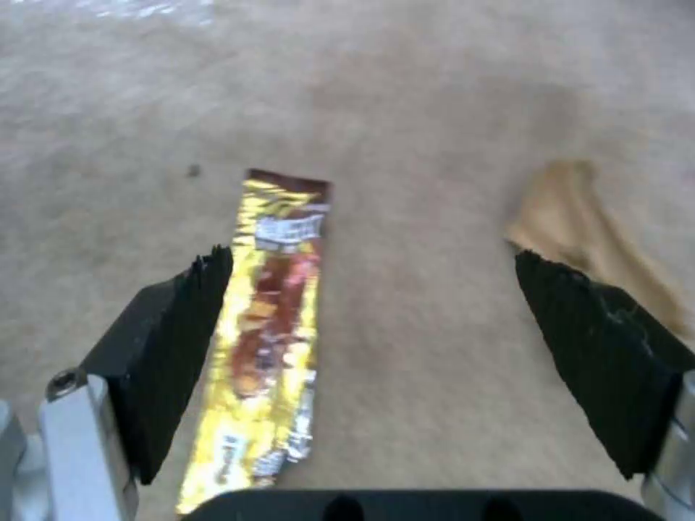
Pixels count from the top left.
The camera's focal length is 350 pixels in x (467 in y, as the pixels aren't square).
Operator: Range to the surface at column 542, row 394?
Robot: 30.5 cm
Operator: Need the closer of the surface at column 40, row 267 and the surface at column 135, row 43 to the camera.
Robot: The surface at column 40, row 267
Operator: is the surface at column 464, row 328 closer than 20 cm to the camera
Robot: No
Operator: Estimate how far from the lens the surface at column 298, row 325 is.
Robot: 27.6 cm
Operator: How much deeper does the surface at column 224, row 58 sit in the image than the surface at column 45, row 195?
Robot: 8.6 cm
Operator: dist the surface at column 40, row 267 to the surface at column 224, row 58?
Robot: 22.4 cm
